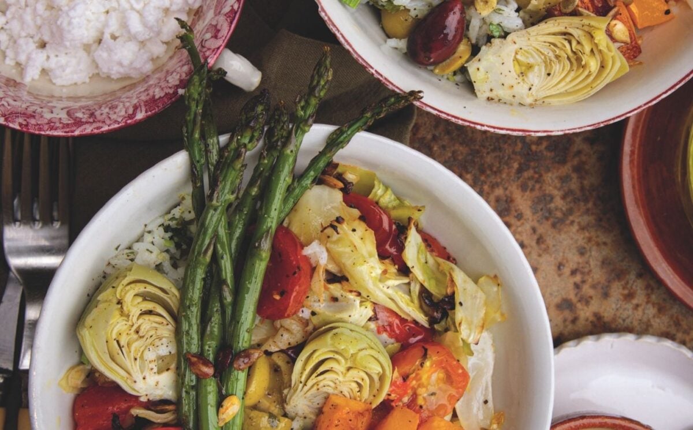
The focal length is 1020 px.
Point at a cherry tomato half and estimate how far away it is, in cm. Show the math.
Pixel: (284, 277)
Edge pixels: (278, 318), (291, 231)
Size in the image = sqrt((291 - 278)**2 + (318 - 231)**2) = 88 px
Actual size ~ 3.3 cm
Depth = focal length * actual size / size in the image = 1020 * 3.3 / 88 = 38.2 cm
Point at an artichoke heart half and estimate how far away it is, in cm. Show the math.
Pixel: (548, 62)
Edge pixels: (471, 77), (617, 49)
Size in the image = sqrt((617 - 471)**2 + (77 - 49)**2) = 149 px
Actual size ~ 5.7 cm
Depth = focal length * actual size / size in the image = 1020 * 5.7 / 149 = 39.0 cm
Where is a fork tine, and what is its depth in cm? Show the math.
Pixel: (26, 180)
Edge pixels: (25, 134), (26, 221)
Size in the image = sqrt((26 - 25)**2 + (221 - 134)**2) = 87 px
Actual size ~ 3.7 cm
Depth = focal length * actual size / size in the image = 1020 * 3.7 / 87 = 43.4 cm
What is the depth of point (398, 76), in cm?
39.1
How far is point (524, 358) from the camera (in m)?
0.408
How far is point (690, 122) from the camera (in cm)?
44.2
